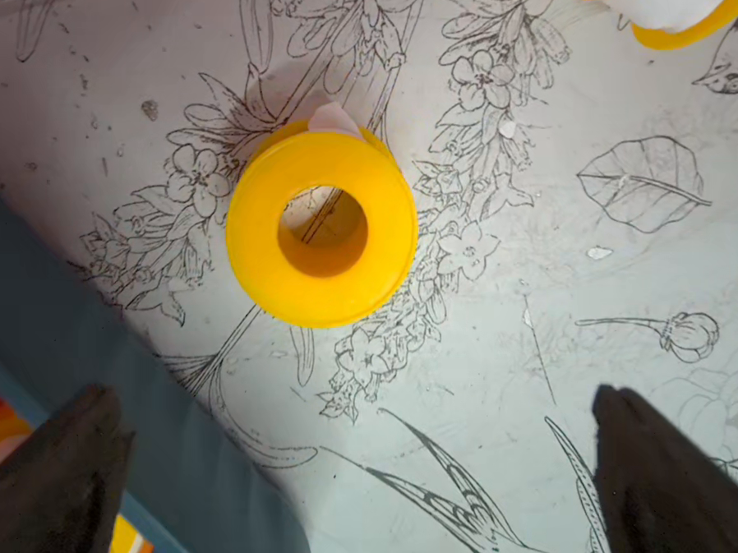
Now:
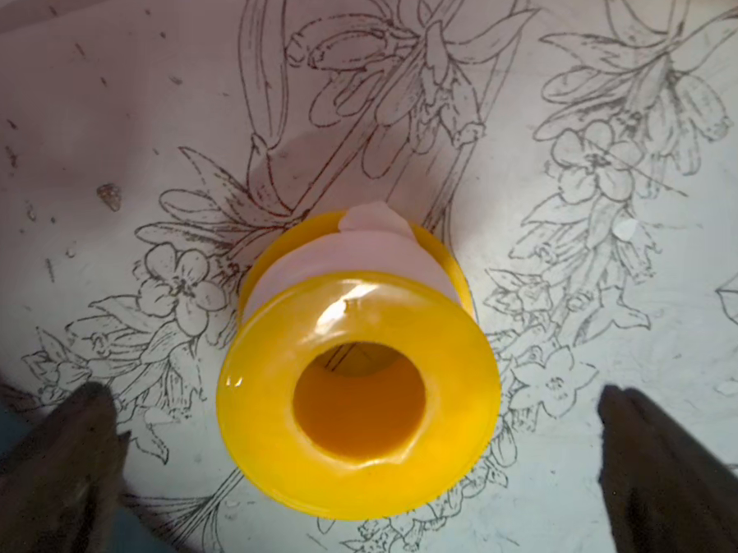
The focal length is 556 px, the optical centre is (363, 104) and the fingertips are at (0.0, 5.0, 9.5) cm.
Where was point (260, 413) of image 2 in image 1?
[254, 244]
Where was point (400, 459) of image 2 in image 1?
[353, 274]
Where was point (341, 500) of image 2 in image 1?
[312, 308]
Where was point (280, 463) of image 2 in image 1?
[270, 281]
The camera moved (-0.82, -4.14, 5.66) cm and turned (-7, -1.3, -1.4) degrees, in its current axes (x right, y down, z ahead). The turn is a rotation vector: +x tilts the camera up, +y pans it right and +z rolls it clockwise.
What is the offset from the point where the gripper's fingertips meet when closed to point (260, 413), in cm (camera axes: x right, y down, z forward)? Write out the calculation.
Match in image 1: (254, 244)
Lens distortion: small
With the camera's turn undone = (254, 244) rotated by (7, 1.3, 1.4) degrees = (267, 171)
Shift in y = 171 - 413 = -242 px
Pixels from centre = 171 - 104 = 67 px
Depth = (focal length * move down - pixels from centre * move ahead) / shift = (556 * (-4.14) - 67 * 5.66) / (-242) = (-2301.84 - 379.22) / (-242) = -2681.06 / (-242) = 11.1 cm
Right of the camera ~ -2.1 cm
Down from the camera ~ 5.8 cm
Offset = (right, down, depth) - fingertips = (-2.1, 5.8, 11.1) - (0.0, 5.0, 9.5) = (-2.1, 0.8, 1.6) cm
Would the fingertips close on that exact spot? maybe
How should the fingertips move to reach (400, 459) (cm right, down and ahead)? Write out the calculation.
Match in image 1: (353, 274)
Lens distortion: small
With the camera's turn undone = (353, 274) rotated by (7, 1.3, 1.4) degrees = (363, 202)
Shift in y = 202 - 459 = -257 px
Pixels from centre = 202 - 104 = 98 px
Depth = (focal length * move down - pixels from centre * move ahead) / shift = (556 * (-4.14) - 98 * 5.66) / (-257) = (-2301.84 - 554.68) / (-257) = -2856.52 / (-257) = 11.1 cm
Right of the camera ~ 0.8 cm
Down from the camera ~ 6.7 cm
Offset = (right, down, depth) - fingertips = (0.8, 6.7, 11.1) - (0.0, 5.0, 9.5) = (0.8, 1.7, 1.6) cm
Would the fingertips close on that exact spot? no
